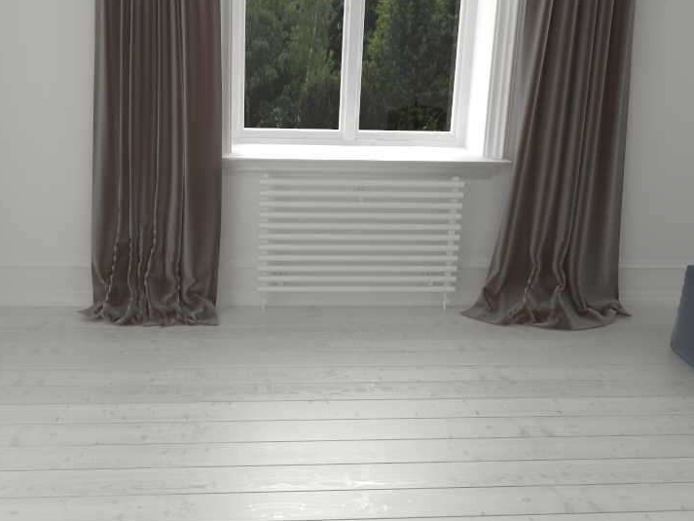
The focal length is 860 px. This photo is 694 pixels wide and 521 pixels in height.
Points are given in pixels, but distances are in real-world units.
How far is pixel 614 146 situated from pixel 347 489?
211 centimetres

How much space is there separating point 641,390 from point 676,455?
487 millimetres

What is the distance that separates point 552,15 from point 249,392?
2002 mm

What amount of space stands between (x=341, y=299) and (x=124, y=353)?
3.52ft

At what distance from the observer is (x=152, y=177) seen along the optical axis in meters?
3.54

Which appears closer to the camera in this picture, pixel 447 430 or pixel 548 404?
pixel 447 430

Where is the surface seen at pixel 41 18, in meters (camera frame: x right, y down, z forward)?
(-1.23, -0.97, 3.41)

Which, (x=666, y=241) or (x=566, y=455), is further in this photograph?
(x=666, y=241)

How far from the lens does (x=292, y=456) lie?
2579 mm

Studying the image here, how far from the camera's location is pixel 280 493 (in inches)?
93.6

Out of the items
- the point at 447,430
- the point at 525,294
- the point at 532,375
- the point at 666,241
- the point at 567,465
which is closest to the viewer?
the point at 567,465

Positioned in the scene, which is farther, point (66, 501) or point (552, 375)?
point (552, 375)

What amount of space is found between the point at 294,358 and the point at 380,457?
2.58ft

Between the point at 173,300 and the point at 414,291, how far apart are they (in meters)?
1.06

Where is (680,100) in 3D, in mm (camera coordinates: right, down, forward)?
(1472, -705, 3911)

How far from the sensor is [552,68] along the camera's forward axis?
367 cm

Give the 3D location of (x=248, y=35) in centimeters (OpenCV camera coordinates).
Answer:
(-45, -102, 390)

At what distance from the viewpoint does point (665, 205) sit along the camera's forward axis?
4044 mm

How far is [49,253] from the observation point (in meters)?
3.68

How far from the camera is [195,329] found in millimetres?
3540

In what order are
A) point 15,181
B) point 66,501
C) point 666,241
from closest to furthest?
point 66,501, point 15,181, point 666,241

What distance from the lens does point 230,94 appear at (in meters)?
3.64

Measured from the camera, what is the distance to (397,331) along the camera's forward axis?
3.64 m
